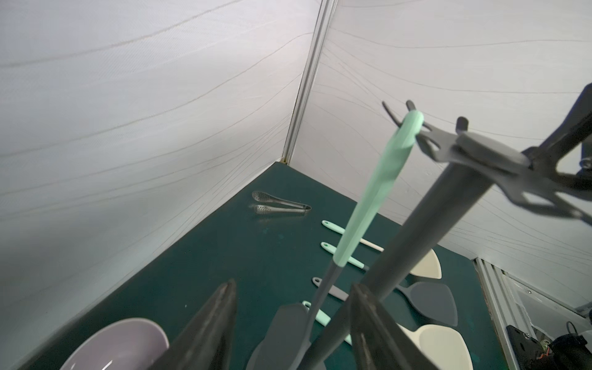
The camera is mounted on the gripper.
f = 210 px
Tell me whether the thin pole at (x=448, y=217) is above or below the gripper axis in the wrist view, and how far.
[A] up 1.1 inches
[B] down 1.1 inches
[A]
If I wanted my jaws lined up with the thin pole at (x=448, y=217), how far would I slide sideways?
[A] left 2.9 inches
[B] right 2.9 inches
[B]
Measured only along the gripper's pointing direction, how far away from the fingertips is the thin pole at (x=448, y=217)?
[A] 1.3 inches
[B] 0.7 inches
[B]
